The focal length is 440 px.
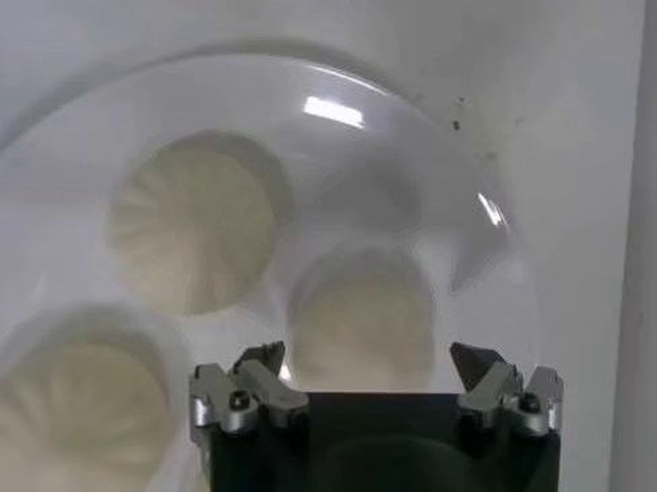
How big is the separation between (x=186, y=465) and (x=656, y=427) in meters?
0.310

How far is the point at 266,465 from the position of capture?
0.126m

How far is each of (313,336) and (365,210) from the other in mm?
78

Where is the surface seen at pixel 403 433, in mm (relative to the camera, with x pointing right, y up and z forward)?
(24, -60, 139)

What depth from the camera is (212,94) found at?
0.745 feet

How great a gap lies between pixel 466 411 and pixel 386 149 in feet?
0.512

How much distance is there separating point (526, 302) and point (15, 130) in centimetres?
30.5

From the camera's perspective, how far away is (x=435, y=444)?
0.133 m

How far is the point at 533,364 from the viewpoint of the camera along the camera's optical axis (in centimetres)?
28.5

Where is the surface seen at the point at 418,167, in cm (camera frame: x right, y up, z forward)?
(5.4, 4.6, 25.9)

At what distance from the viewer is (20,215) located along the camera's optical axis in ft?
0.676

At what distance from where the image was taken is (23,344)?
0.698 ft

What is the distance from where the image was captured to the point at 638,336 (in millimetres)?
304

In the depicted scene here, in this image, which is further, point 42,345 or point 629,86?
point 629,86

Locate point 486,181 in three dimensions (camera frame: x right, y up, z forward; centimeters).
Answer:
(10.1, 4.1, 27.5)

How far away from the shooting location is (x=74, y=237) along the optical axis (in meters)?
0.216

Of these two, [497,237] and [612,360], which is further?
[612,360]

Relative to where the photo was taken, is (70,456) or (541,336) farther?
(541,336)

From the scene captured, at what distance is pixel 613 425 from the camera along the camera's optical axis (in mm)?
308

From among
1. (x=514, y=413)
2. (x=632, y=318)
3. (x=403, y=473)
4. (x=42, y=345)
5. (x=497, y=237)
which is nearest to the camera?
(x=403, y=473)

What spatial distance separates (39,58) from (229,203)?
0.377ft

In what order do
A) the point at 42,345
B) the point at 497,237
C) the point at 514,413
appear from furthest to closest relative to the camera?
the point at 497,237 → the point at 42,345 → the point at 514,413

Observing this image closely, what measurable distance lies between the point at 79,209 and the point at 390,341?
0.179 metres
